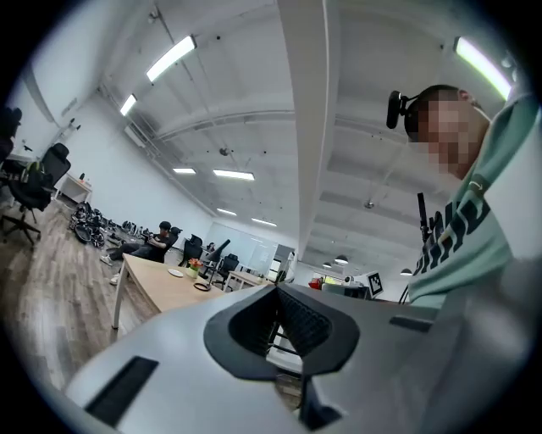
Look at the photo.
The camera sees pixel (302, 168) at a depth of 3.9 ft.
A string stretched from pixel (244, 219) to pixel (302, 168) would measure 19.1 ft.
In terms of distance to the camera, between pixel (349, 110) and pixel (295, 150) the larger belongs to pixel (295, 150).
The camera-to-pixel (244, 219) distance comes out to 22.0 ft.
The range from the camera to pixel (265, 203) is 19.2 ft.
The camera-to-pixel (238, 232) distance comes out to 21.0 ft.
